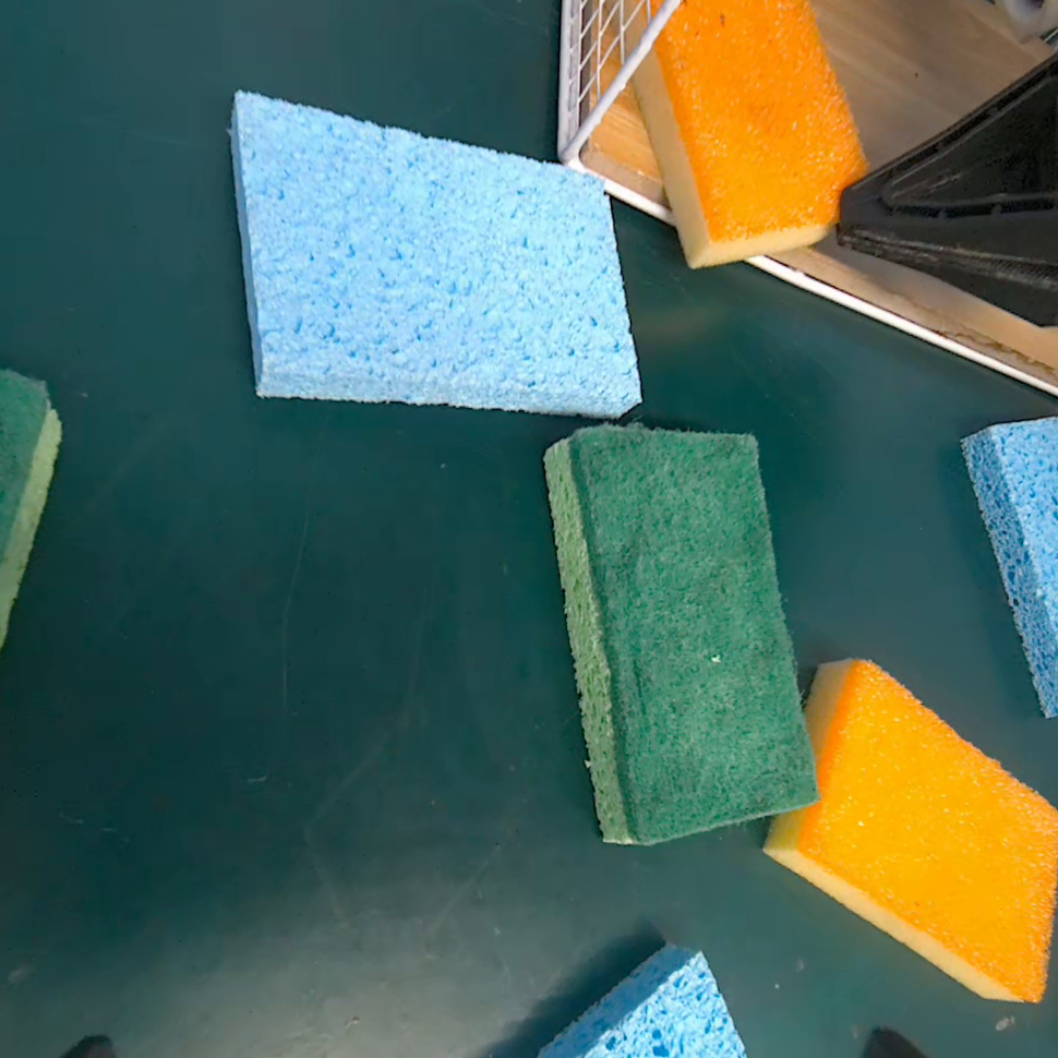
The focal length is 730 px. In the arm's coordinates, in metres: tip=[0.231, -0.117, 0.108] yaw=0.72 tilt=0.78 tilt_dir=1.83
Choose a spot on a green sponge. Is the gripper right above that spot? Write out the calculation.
Green sponge: at (701, 756)
Spot straight below the gripper: (332, 913)
Offset right in the picture ≈ 0.100 m
Offset up in the picture ≈ 0.036 m
Picture right, in the arm's axes = (cos(yaw), sin(yaw)) = (cos(0.72), sin(0.72)) = (0.752, 0.659)
Picture up, in the arm's axes = (-sin(yaw), cos(yaw)) = (-0.659, 0.752)
Move = offset right × picture right + offset up × picture up = 0.100 × (0.752, 0.659) + 0.036 × (-0.659, 0.752) = (0.051, 0.093) m
New position = tip + move = (0.231, -0.117) + (0.051, 0.093) = (0.282, -0.024) m
Length of the move = √(0.051² + 0.093²) = 0.106 m
Lined up (within 0.02 m)? 0.106 ≥ 0.02, so no
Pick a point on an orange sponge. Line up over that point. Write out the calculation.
Orange sponge: at (927, 838)
Spot straight below the gripper: (332, 913)
Offset right in the picture ≈ 0.193 m
Offset up in the picture ≈ 0.013 m
Picture right, in the arm's axes = (cos(yaw), sin(yaw)) = (cos(0.72), sin(0.72)) = (0.752, 0.659)
Picture up, in the arm's axes = (-sin(yaw), cos(yaw)) = (-0.659, 0.752)
Move = offset right × picture right + offset up × picture up = 0.193 × (0.752, 0.659) + 0.013 × (-0.659, 0.752) = (0.137, 0.137) m
New position = tip + move = (0.231, -0.117) + (0.137, 0.137) = (0.368, 0.020) m
Length of the move = √(0.137² + 0.137²) = 0.194 m
Lined up already (within 0.02 m)? 0.194 ≥ 0.02, so no
